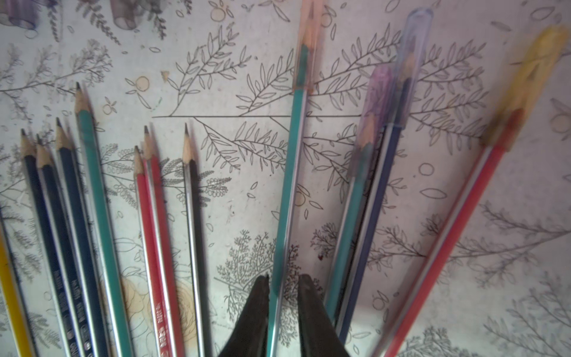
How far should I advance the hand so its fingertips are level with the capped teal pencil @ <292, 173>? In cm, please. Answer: 2.9 centimeters
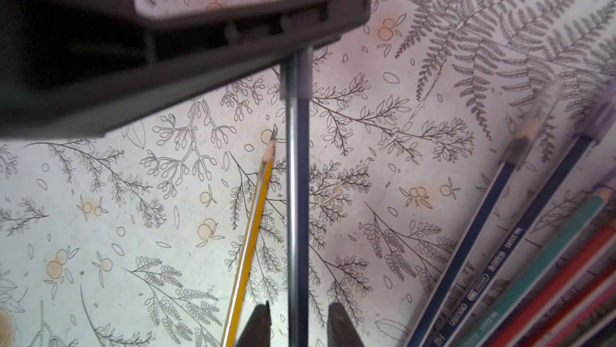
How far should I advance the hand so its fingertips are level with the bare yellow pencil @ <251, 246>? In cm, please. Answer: 5.3 centimeters
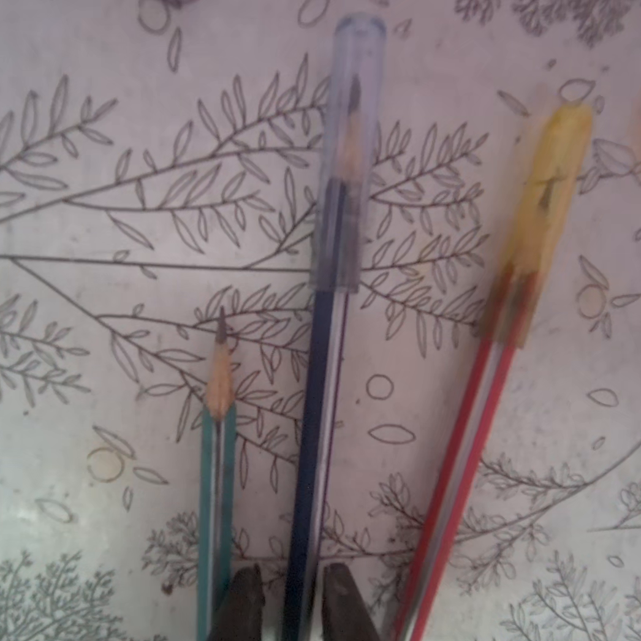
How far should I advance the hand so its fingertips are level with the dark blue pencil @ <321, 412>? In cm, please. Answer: 1.4 centimeters
